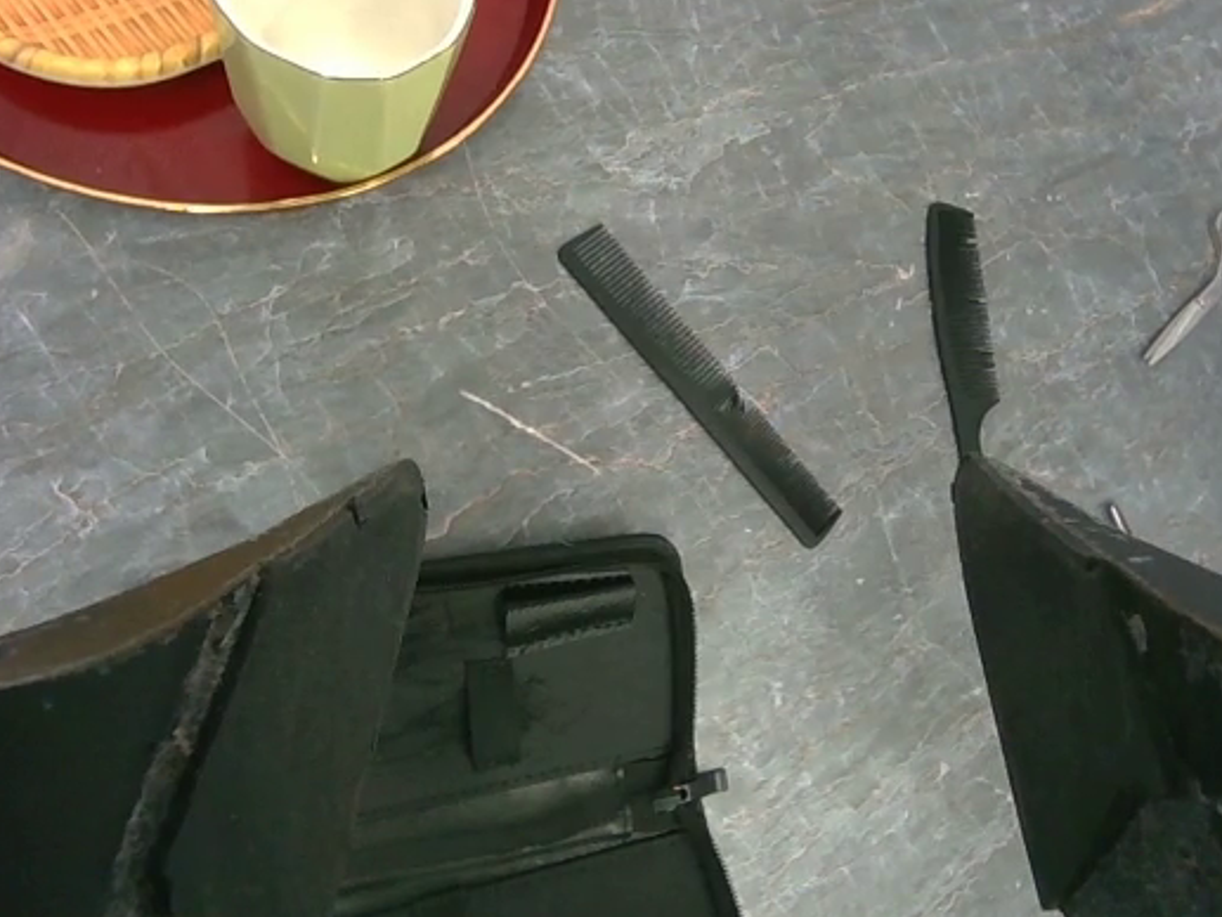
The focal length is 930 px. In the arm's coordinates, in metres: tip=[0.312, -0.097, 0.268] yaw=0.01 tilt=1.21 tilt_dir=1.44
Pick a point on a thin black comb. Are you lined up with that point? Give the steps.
Thin black comb: pixel (599, 263)
Where the gripper would land if lowered straight down: (485, 583)
Error right in the image ≈ 0.046 m
Error up in the image ≈ 0.150 m
Image right, in the arm's axes = (cos(yaw), sin(yaw)) = (cos(0.01), sin(0.01)) = (1.000, 0.010)
Image up, in the arm's axes = (-sin(yaw), cos(yaw)) = (-0.010, 1.000)
Move = error right × image right + error up × image up = 0.046 × (1.000, 0.010) + 0.150 × (-0.010, 1.000) = (0.044, 0.150) m
Goal = tip + move = (0.312, -0.097) + (0.044, 0.150) = (0.356, 0.053) m
Length of the move = √(0.044² + 0.150²) = 0.156 m
Lined up (within 0.02 m)? 0.156 ≥ 0.02, so no
